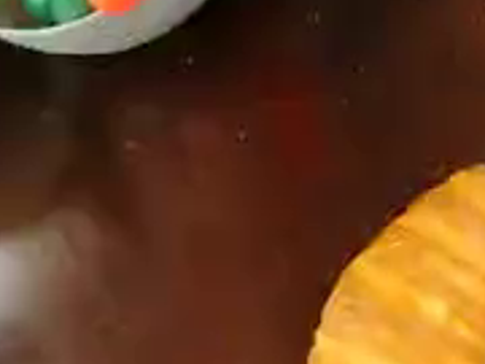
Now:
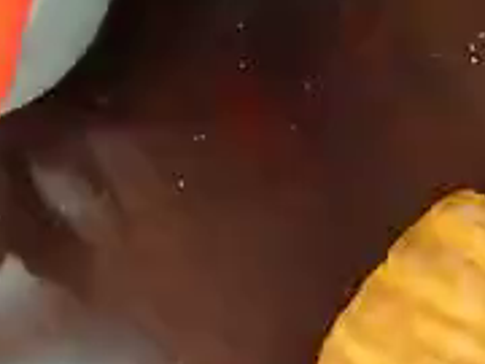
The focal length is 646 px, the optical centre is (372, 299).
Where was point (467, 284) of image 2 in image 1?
[475, 233]
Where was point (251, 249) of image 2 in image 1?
[290, 201]
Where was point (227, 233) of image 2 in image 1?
[271, 185]
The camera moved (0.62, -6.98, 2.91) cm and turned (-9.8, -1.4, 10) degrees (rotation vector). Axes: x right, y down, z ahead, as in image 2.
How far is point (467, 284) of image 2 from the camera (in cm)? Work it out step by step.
Match in image 1: (475, 233)
Lens distortion: small
Without the rotation = (475, 233) rotated by (9.8, 1.4, -10) degrees = (472, 99)
Shift in y = 99 - 284 = -185 px
Pixels from centre = 99 - 299 = -200 px
Depth = (focal length × move down - pixels from centre × move ahead) / shift = (646 × (-6.98) - (-200) × 2.91) / (-185) = (-4509.08 - (-582)) / (-185) = -3927.08 / (-185) = 21.2 cm
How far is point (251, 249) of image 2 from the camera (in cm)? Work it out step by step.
Match in image 1: (290, 201)
Lens distortion: small
Without the rotation = (290, 201) rotated by (9.8, 1.4, -10) degrees = (277, 100)
Shift in y = 100 - 249 = -149 px
Pixels from centre = 100 - 299 = -199 px
Depth = (focal length × move down - pixels from centre × move ahead) / shift = (646 × (-6.98) - (-199) × 2.91) / (-149) = (-4509.08 - (-579.09)) / (-149) = -3929.99 / (-149) = 26.4 cm
